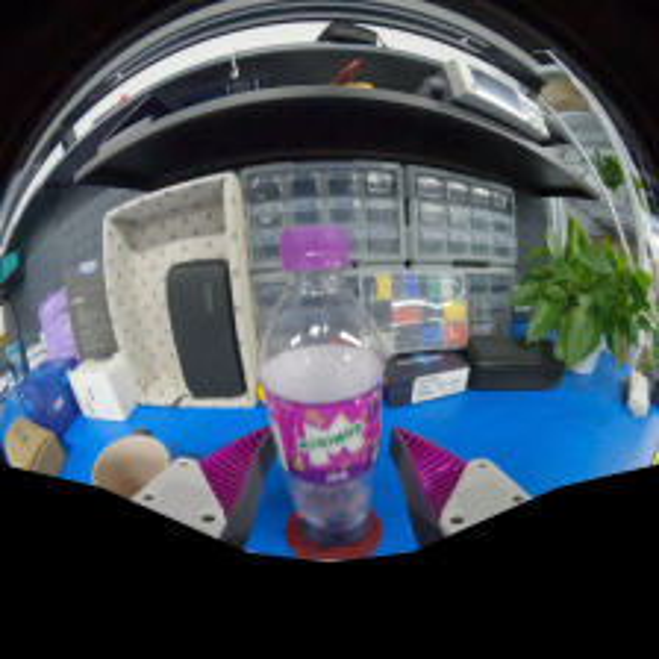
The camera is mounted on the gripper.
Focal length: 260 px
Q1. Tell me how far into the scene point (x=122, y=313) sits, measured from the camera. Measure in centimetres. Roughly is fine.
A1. 33

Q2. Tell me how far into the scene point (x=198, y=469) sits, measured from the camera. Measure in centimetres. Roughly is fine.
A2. 9

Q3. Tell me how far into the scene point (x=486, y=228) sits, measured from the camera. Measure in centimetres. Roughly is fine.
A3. 42

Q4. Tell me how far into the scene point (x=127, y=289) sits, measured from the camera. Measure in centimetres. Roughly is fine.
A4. 35

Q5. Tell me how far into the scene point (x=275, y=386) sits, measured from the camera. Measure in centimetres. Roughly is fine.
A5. 10

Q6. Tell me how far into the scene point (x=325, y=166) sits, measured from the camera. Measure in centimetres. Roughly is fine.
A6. 36

